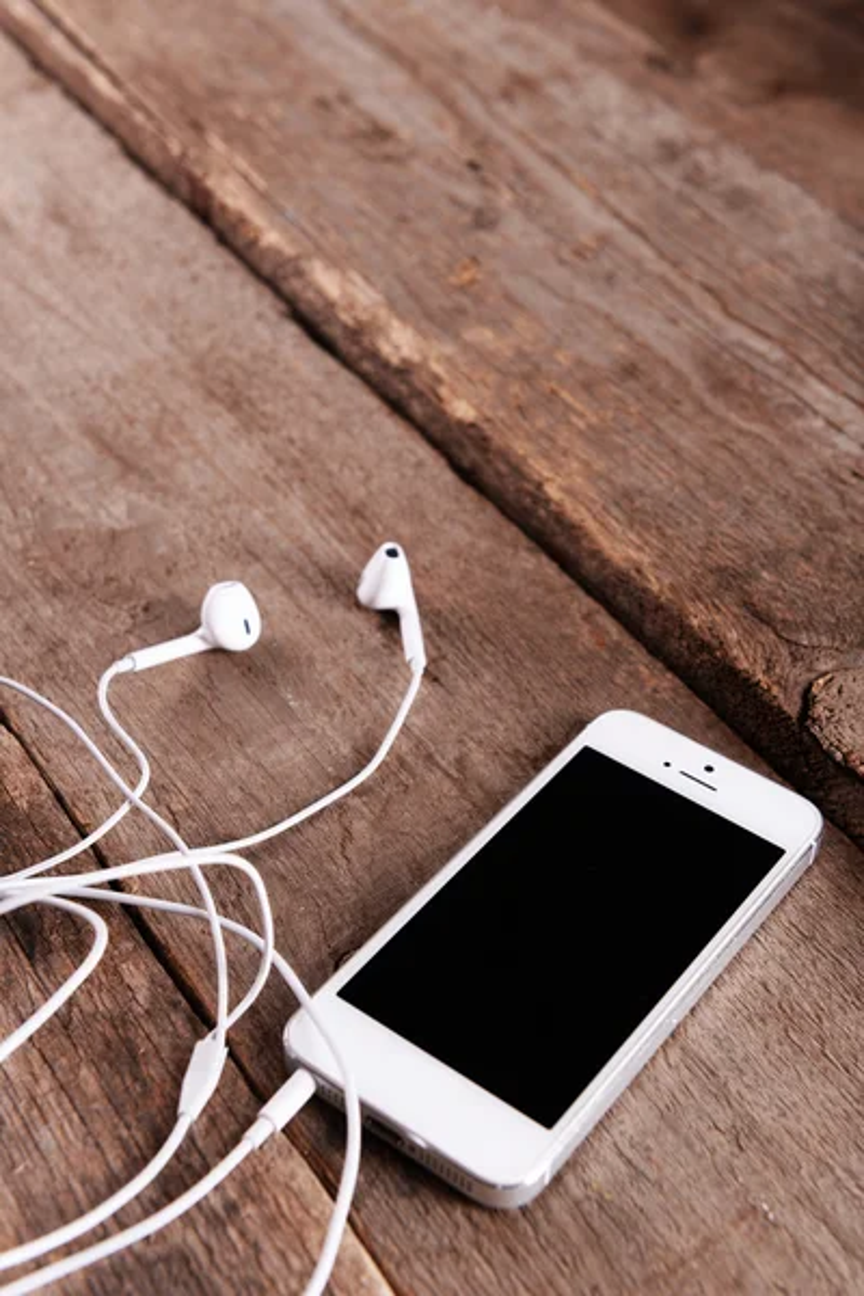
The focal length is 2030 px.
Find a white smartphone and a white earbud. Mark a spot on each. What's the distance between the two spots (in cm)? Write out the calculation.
White smartphone: at (558, 953), depth ≈ 41.0 cm
White earbud: at (212, 631), depth ≈ 46.2 cm
Gap in the image plane ≈ 10.0 cm
Depth gap = 46.2 − 41.0 = 5.2 cm
Straight-line distance = √(gap in the image plane² + depth gap²) = √(10.0² + 5.2²) = 11.3 cm
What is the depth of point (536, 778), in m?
0.44
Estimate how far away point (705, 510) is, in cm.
50.3
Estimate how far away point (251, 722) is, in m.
0.46
